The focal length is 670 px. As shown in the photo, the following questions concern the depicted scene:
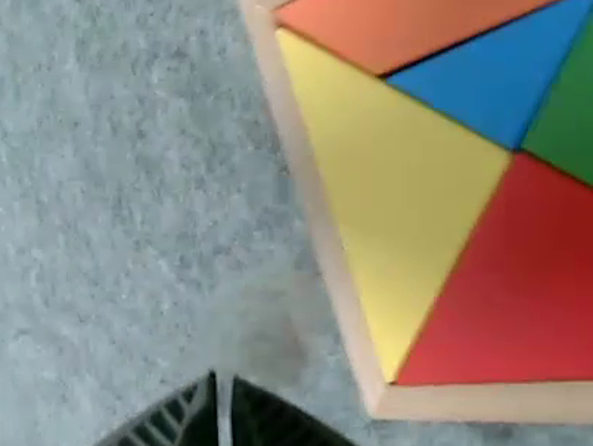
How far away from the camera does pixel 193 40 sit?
15.6 centimetres

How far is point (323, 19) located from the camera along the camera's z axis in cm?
13.2

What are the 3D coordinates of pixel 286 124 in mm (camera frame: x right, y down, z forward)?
(-2, -21, 145)

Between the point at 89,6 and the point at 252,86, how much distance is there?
0.051m

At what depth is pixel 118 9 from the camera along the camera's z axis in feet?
0.539

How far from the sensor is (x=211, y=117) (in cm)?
16.2

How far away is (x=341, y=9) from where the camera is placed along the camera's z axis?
5.09 inches

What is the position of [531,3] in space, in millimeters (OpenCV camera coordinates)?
(38, -35, 112)

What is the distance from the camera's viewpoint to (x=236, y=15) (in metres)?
0.149

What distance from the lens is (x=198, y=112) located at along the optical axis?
0.164m

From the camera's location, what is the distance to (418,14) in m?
0.122

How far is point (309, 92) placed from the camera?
0.139 metres

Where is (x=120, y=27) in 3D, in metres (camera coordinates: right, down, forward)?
(-0.044, -0.048, 0.165)
